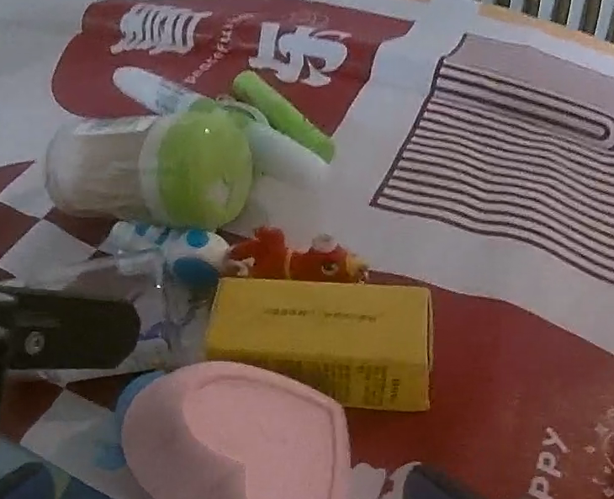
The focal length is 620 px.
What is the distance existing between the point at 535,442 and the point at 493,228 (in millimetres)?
107

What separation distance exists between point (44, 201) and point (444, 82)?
229 mm

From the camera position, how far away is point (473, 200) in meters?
0.29

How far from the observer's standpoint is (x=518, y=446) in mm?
198

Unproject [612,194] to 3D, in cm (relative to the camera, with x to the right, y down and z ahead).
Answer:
(16.0, -3.2, 30.0)

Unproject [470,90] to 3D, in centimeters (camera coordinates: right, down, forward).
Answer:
(9.6, -9.3, 34.8)

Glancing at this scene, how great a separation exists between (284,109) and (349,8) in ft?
0.59

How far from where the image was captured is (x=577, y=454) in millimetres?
197

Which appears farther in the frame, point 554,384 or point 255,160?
point 255,160

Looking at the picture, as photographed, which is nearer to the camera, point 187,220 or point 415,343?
point 415,343

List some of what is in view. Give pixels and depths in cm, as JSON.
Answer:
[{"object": "red toy", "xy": [296, 262], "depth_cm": 22.8}, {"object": "pink heart-shaped box", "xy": [246, 468], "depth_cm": 11.8}, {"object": "yellow carton", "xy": [321, 342], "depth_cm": 19.3}, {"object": "red-and-white table cover", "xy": [540, 451], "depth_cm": 19.7}, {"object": "white-and-blue toy", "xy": [170, 249], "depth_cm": 23.5}]

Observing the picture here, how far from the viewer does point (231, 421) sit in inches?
4.91

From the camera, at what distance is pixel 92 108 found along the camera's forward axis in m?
0.35

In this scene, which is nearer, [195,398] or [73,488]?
[195,398]

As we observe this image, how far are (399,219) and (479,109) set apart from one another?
0.353 ft

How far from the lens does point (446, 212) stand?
0.28m

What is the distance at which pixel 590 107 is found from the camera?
1.093ft

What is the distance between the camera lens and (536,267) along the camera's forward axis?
259 millimetres
